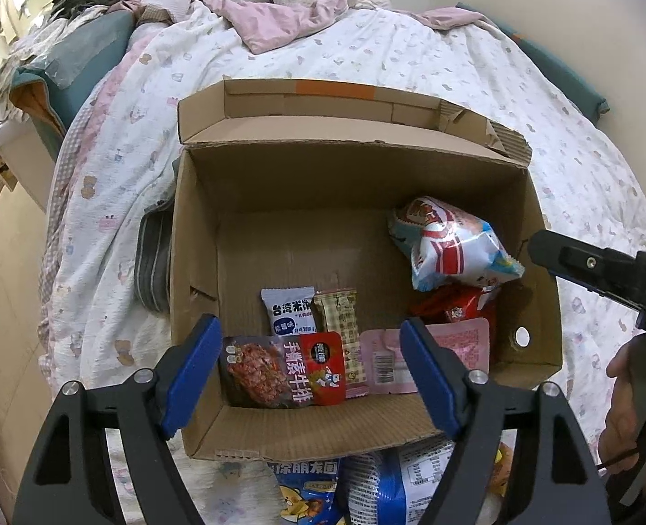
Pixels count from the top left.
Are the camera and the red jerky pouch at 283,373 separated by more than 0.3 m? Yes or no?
No.
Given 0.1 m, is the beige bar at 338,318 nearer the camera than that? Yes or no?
No.
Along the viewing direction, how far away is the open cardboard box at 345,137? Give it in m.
0.170 m.
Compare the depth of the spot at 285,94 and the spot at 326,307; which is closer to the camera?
The spot at 326,307.
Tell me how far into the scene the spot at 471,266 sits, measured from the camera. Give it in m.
0.187 m.
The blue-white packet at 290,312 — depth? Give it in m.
0.220 m.
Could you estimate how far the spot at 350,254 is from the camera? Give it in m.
0.254 m.
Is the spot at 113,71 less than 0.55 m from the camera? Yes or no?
Yes.
